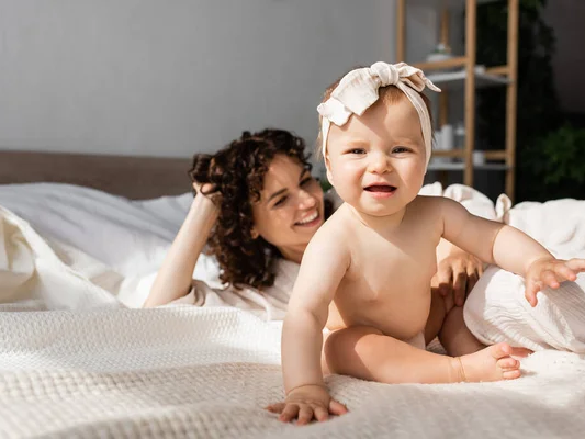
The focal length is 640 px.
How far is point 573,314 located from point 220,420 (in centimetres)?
51

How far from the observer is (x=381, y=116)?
857 mm

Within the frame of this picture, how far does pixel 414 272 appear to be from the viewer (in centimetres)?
94

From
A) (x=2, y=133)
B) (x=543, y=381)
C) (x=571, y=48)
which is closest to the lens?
(x=543, y=381)

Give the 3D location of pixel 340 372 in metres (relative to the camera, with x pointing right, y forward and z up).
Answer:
(0.07, 0.92, -0.22)

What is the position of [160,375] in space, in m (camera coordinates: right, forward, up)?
(-0.17, 0.85, -0.21)

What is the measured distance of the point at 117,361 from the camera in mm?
913

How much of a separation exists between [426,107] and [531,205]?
74cm

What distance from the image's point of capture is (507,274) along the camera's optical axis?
0.99 metres

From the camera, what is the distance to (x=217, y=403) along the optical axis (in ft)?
2.41

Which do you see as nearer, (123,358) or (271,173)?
(123,358)

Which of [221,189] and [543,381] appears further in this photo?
[221,189]

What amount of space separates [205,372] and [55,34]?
152 cm

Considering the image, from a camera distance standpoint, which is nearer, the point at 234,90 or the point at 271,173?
the point at 271,173

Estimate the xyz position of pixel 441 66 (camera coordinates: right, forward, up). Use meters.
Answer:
(0.76, 3.29, 0.78)

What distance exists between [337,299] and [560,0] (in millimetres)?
4647

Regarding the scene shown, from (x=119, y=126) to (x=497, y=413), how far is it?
1821 mm

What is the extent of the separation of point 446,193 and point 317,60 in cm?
173

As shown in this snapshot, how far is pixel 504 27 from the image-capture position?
3594mm

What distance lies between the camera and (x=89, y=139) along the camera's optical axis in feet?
6.98

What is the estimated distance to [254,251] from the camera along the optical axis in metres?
1.49

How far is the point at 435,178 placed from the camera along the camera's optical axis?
3819 mm

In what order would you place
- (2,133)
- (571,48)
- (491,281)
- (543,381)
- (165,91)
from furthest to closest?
(571,48)
(165,91)
(2,133)
(491,281)
(543,381)
